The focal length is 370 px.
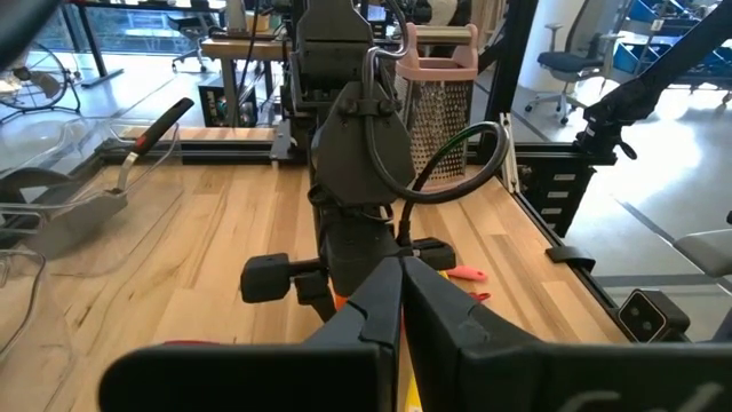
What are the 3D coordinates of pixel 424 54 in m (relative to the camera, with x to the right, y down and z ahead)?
(0.086, -0.237, 0.563)

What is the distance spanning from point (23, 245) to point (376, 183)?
20.15 inches

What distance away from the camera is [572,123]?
3549mm

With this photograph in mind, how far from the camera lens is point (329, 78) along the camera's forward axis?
29.4 centimetres

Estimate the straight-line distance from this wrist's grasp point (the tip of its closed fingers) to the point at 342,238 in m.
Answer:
0.161

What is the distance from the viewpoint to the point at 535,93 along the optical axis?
12.931 feet

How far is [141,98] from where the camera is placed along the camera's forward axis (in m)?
3.667

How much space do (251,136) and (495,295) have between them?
62.3cm

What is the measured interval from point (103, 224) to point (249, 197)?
0.672 ft

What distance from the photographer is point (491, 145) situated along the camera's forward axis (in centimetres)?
72.3

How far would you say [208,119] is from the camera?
251.1 centimetres

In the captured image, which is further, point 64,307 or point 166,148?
point 166,148

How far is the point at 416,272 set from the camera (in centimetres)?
9.1

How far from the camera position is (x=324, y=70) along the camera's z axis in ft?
0.956

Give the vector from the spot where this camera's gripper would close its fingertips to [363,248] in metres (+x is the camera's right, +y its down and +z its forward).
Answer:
(-0.014, 0.008, 0.148)

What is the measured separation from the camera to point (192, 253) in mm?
483

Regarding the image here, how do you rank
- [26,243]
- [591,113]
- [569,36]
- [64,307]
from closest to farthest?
[64,307] → [26,243] → [591,113] → [569,36]

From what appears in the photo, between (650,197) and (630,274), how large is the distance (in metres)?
1.017

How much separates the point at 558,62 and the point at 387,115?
4.013 m

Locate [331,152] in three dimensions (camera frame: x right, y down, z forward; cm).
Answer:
(-2.3, -3.5, 22.5)

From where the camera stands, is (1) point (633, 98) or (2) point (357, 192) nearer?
(2) point (357, 192)

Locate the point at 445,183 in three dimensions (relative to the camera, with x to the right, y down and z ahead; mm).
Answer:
(130, -44, 628)

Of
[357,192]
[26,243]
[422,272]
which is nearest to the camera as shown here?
[422,272]

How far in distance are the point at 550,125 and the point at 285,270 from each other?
3.722m

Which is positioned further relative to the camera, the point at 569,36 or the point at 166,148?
the point at 569,36

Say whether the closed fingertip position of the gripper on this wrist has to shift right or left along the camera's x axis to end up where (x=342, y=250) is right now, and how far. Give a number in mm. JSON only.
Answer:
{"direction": "left", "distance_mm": 28}

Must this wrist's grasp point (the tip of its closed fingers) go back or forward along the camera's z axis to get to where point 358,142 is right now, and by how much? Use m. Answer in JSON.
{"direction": "forward", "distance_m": 0.118}
